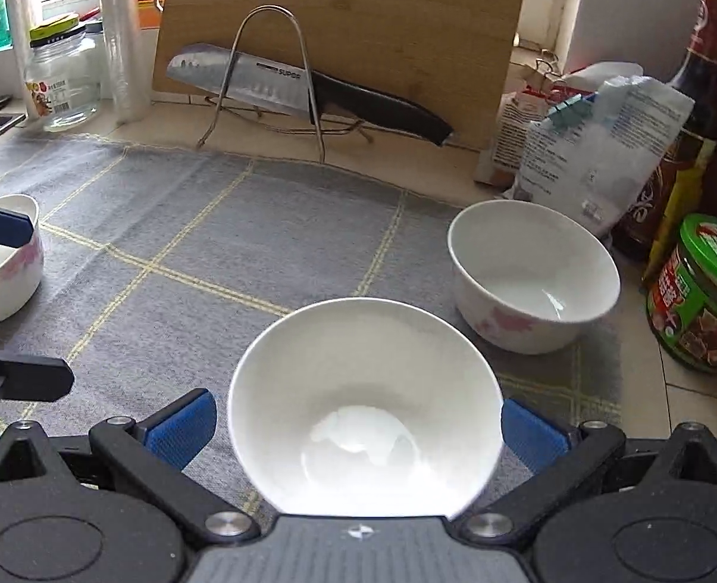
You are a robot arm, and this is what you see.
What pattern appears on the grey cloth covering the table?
The grey cloth has a grid of yellow lines.
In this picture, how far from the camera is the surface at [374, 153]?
around 16.9 inches
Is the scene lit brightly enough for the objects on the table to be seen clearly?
Yes, it is adequately lit.
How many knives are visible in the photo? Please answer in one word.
One
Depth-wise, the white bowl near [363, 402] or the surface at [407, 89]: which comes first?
the white bowl near [363, 402]
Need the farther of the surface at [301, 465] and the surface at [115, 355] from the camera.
the surface at [115, 355]
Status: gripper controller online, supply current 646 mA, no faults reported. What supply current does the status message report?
646 mA
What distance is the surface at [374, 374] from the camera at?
around 8.6 inches
